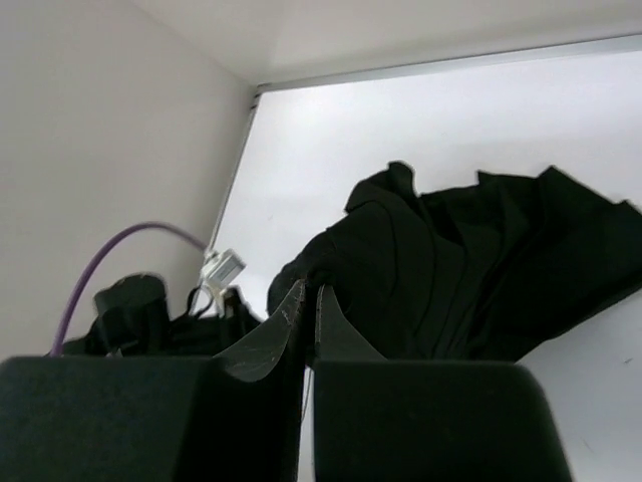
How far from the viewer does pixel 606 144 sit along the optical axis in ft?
1.480

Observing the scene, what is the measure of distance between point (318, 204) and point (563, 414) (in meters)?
0.468

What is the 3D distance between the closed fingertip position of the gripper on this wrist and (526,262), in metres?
0.371

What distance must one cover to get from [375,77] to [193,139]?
42.9 centimetres

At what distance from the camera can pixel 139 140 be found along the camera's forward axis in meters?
0.786

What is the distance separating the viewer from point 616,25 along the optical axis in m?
0.451

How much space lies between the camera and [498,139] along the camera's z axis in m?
0.531

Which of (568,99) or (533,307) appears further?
(568,99)

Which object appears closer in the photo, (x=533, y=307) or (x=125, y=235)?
(x=533, y=307)

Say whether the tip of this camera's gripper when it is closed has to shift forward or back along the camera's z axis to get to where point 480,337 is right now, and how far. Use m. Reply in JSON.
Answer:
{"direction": "forward", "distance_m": 0.287}

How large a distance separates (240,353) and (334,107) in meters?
0.709

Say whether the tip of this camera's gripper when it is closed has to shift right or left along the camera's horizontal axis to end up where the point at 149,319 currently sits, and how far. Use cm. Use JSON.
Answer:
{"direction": "left", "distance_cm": 18.6}

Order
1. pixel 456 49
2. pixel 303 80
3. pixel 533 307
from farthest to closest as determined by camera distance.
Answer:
1. pixel 303 80
2. pixel 456 49
3. pixel 533 307

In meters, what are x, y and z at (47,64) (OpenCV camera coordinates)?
(-0.474, -0.290, 0.653)

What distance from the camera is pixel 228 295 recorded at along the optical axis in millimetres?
482

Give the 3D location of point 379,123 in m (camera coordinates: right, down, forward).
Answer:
(0.084, -0.193, 0.662)

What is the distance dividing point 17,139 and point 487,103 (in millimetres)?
739

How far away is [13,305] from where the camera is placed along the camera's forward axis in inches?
26.44

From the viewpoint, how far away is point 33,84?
2.109 ft

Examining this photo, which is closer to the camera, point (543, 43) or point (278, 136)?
point (543, 43)

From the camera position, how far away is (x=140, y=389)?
0.032m

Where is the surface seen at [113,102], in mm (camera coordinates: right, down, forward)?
(-409, -255, 737)

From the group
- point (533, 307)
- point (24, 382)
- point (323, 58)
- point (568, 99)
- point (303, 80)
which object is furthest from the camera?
point (303, 80)

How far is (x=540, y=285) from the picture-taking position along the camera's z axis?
0.433m

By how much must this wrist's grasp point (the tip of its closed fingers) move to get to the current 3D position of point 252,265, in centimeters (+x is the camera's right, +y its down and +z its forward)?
(-14.8, 3.5, 63.0)

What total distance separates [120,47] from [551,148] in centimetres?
75.3

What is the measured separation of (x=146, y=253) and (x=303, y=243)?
366mm
